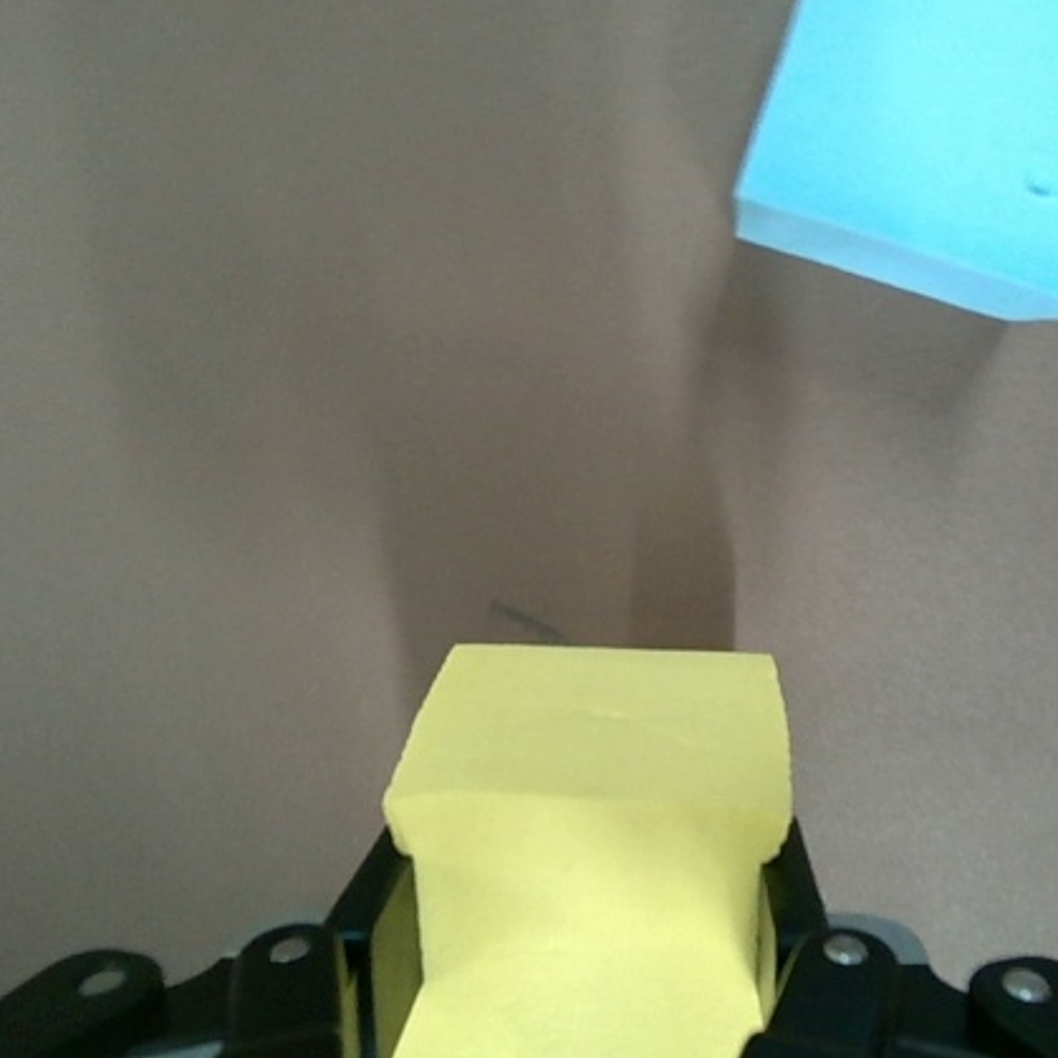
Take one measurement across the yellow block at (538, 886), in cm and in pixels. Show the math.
True span ~ 4.9 cm
Edge pixels: (417, 886), (758, 886)
Span in pixels = 758 - 417 = 341 px
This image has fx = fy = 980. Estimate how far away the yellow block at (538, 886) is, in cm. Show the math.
Distance = focal length * true span / span in pixels = 980 * 4.9 / 341 = 14.1 cm
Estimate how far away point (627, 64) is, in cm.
19.8
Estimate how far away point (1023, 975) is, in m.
0.11
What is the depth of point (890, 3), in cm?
13.9
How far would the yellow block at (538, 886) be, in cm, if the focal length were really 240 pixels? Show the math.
Distance = focal length * true span / span in pixels = 240 * 4.9 / 341 = 3.4 cm
